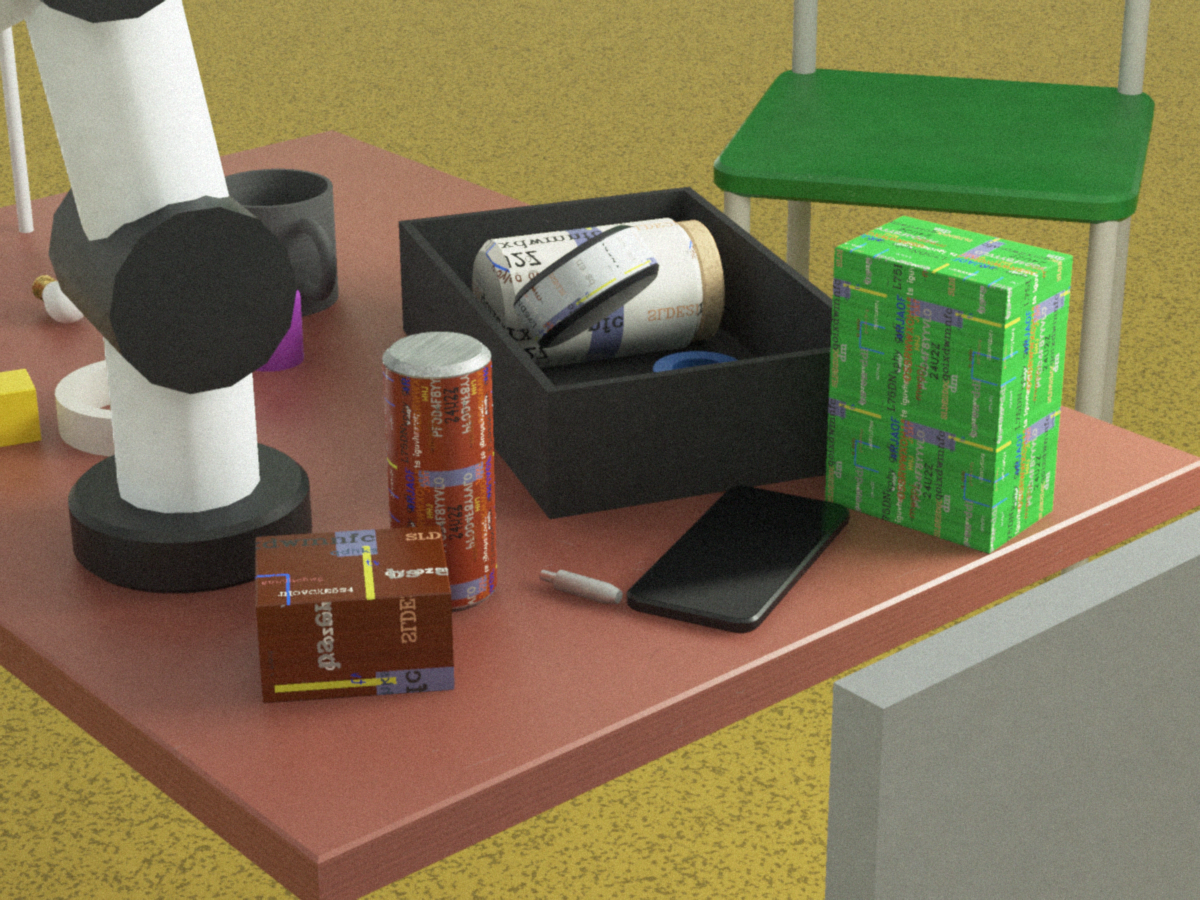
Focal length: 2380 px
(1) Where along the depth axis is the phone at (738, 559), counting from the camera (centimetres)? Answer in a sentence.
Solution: The phone at (738, 559) sits about 123 centimetres away.
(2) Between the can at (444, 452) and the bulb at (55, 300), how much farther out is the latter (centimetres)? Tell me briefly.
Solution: Just about 39 centimetres.
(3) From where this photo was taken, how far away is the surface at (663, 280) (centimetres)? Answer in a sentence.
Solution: The camera is 146 centimetres from the surface at (663, 280).
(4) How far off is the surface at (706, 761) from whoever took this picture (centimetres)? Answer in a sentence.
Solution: It's 229 centimetres away.
